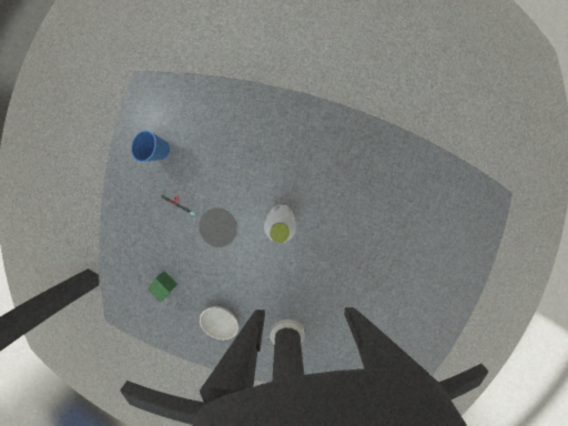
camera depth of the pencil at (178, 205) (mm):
479
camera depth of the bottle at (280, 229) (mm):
334
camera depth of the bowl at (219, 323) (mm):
526
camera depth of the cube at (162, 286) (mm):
464
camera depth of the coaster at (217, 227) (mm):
489
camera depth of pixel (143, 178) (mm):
477
